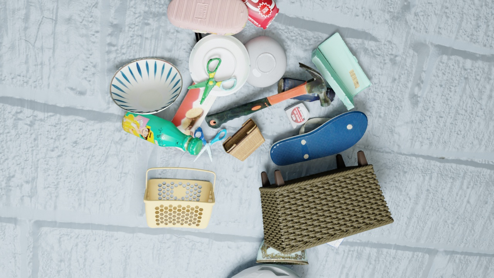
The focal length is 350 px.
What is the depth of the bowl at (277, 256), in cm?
108.2
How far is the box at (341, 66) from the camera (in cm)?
97.3
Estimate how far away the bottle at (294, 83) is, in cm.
98.1
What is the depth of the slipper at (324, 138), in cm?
103.0
